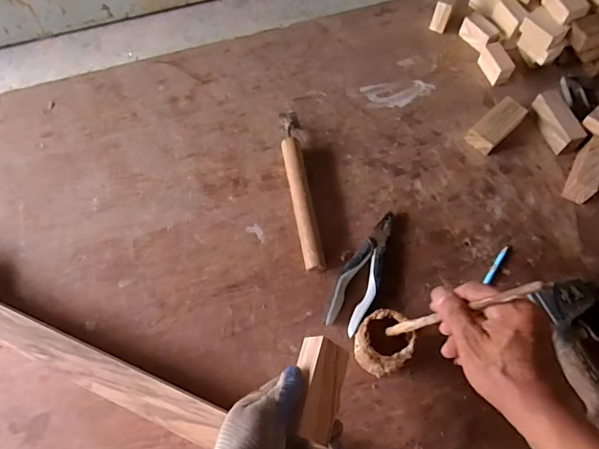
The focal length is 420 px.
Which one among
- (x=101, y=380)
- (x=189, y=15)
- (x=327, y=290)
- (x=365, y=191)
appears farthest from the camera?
(x=189, y=15)

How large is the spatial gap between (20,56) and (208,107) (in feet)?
5.823

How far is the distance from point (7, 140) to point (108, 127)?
181mm

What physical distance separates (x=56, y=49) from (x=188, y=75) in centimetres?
163.5

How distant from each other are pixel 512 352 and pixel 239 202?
1.559ft

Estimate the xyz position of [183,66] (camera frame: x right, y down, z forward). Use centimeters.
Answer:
(-22.6, -30.7, 82.1)

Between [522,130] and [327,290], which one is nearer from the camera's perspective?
[327,290]

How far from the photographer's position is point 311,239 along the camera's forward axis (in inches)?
25.11

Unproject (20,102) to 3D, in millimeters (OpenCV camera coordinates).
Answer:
(-524, -229, 796)

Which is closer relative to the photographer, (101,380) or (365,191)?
(101,380)

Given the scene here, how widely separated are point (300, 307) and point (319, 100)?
0.392m

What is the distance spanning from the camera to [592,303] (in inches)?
22.36

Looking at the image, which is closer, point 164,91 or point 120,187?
point 120,187

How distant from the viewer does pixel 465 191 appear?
699 millimetres

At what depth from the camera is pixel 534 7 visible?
0.780 meters

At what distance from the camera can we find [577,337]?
0.545 metres

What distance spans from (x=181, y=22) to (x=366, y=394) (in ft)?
6.669

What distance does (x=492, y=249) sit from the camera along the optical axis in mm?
652

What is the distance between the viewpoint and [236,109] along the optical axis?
0.780 m

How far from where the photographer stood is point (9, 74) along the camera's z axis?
1931 millimetres

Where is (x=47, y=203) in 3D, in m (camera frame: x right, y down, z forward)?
(-0.430, -0.036, 0.723)

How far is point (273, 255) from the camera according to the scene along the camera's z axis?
2.160ft

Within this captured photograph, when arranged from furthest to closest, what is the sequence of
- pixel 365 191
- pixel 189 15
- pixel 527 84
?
pixel 189 15, pixel 527 84, pixel 365 191
